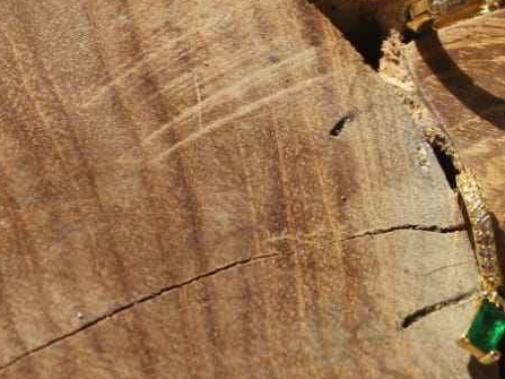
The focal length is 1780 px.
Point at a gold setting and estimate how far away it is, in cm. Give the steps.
Position in the image: (482, 259)
Edges: (470, 173), (490, 363)
Apparent span = sqrt((490 - 470)^2 + (363 - 173)^2) = 191 px
Real span: about 2.0 cm
Depth = focal length * real span / apparent span = 1780 * 2.0 / 191 = 18.6 cm
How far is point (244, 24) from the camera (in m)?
0.193
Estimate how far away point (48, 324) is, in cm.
18.1
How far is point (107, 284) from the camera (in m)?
0.183
